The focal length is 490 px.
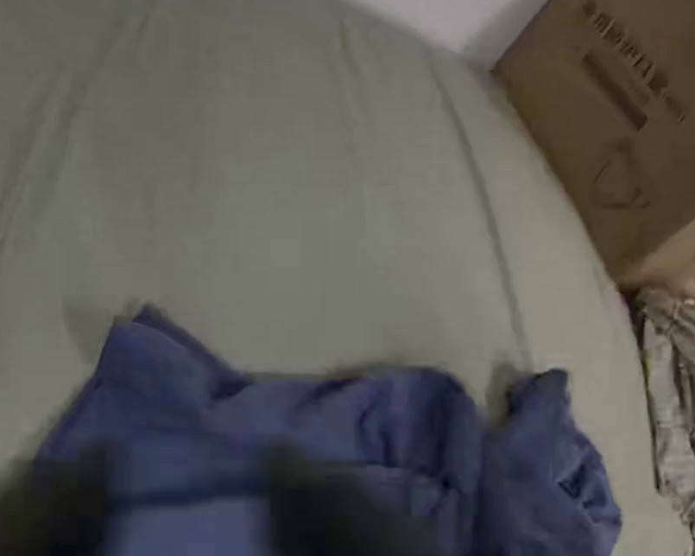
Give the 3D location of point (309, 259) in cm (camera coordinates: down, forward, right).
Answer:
(-1.4, 38.6, -2.9)

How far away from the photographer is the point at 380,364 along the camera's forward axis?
37.2 centimetres

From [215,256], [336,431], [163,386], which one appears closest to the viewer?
[163,386]

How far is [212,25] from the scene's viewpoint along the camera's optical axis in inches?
20.11

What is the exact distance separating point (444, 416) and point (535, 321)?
0.259m

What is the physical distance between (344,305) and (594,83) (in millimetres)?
843

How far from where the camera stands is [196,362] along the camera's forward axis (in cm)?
26.3

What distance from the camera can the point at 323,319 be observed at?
0.361 meters

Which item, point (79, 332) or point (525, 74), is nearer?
point (79, 332)

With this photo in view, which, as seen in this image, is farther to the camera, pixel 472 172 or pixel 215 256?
pixel 472 172

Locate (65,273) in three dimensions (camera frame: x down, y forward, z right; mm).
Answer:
(-1, 255, -164)

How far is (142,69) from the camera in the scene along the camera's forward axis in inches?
15.53

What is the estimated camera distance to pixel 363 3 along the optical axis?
88.4cm

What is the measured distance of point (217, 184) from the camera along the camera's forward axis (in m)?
0.370

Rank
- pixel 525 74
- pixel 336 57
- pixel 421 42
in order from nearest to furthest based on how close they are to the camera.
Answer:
pixel 336 57, pixel 421 42, pixel 525 74

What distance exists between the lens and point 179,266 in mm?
309

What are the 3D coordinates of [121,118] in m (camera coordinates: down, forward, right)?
(-0.129, 0.347, -0.176)

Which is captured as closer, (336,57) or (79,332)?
(79,332)

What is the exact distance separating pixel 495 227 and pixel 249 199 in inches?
14.08

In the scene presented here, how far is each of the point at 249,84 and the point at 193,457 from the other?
38.6 cm

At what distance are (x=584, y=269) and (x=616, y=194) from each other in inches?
8.22

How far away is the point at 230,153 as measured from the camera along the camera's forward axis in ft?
1.307

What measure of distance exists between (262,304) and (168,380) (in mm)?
103
